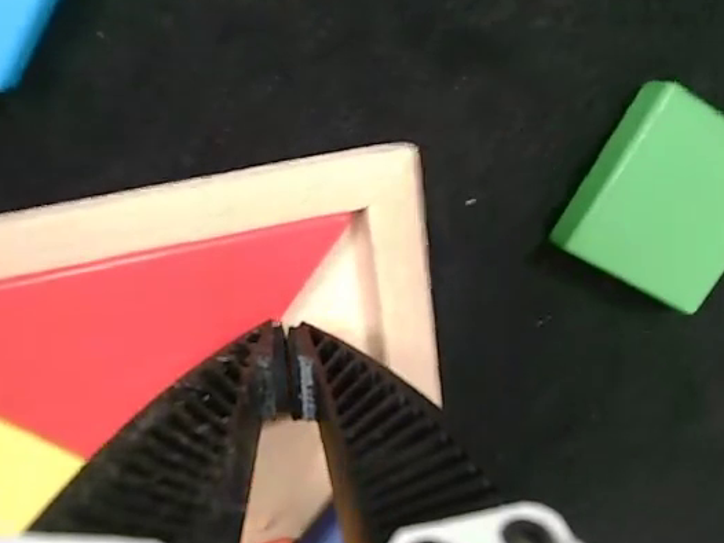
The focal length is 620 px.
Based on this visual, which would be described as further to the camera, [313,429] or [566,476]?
[566,476]

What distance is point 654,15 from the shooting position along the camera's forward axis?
0.123m

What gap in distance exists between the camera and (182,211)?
0.367 ft

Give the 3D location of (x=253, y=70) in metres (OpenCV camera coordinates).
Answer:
(-0.020, -0.036, 0.112)

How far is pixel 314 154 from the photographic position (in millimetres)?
119

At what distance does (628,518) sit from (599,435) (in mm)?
30

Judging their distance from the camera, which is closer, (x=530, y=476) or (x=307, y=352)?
(x=307, y=352)

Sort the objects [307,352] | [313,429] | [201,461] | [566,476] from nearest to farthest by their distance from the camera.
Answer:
[201,461] < [307,352] < [313,429] < [566,476]

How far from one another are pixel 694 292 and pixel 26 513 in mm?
147

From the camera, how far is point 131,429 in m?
0.096

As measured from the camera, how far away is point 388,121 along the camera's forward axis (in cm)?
12.0

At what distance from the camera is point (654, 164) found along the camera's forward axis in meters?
0.123

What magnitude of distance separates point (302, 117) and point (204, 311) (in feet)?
0.136

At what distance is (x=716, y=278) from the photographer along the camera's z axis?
0.135 metres

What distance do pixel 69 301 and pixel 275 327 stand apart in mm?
39

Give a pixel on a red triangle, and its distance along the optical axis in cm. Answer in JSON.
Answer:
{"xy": [112, 320], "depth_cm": 11.6}

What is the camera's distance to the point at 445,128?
0.402 ft

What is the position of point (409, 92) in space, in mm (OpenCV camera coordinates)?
(9, -34, 119)
